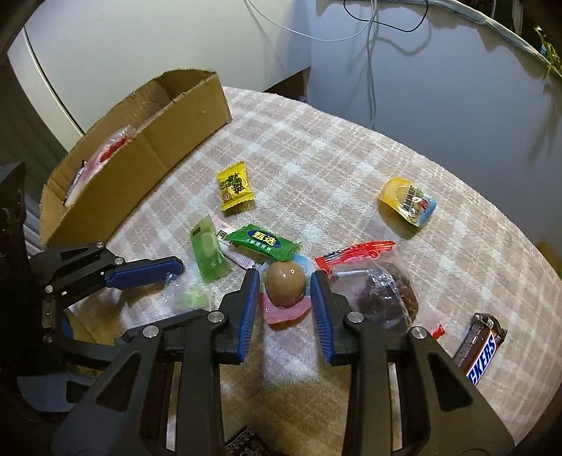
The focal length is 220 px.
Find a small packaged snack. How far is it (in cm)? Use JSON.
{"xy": [233, 179], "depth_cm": 17.0}
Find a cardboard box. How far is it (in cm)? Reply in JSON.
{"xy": [180, 108], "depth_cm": 16.5}
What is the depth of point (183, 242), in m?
0.16
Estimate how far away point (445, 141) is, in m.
0.43
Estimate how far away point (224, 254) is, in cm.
14.5
